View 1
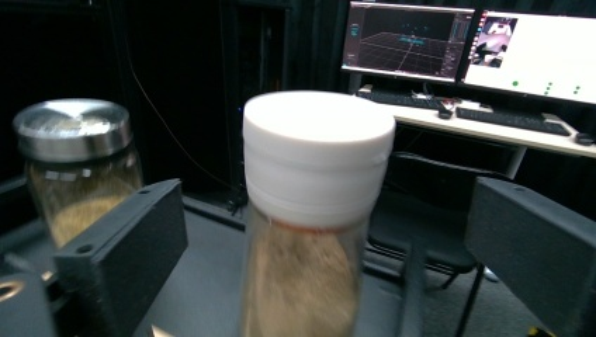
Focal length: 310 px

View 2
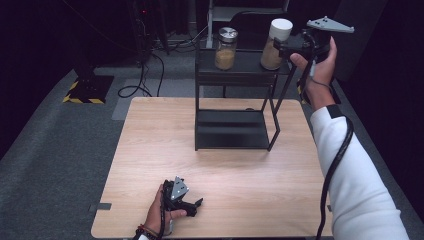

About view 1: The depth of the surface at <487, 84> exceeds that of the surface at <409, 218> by 2.2 ft.
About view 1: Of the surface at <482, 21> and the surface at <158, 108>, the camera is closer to the surface at <158, 108>.
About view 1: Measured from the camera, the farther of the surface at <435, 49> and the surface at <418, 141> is the surface at <418, 141>.
